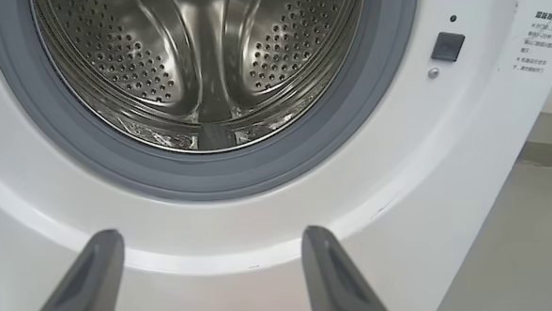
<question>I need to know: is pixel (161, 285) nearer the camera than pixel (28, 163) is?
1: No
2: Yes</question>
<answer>1</answer>
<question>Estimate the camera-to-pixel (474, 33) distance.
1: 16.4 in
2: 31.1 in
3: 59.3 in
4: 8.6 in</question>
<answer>1</answer>
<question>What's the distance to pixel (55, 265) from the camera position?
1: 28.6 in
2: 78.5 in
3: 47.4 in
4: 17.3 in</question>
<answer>4</answer>
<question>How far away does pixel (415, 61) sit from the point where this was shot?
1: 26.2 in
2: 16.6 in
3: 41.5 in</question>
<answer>2</answer>
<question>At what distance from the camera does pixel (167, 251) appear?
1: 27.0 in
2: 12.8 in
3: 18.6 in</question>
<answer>3</answer>
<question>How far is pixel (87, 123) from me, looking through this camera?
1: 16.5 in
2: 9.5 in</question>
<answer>1</answer>
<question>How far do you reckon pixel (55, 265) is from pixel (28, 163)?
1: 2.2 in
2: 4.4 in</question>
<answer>2</answer>
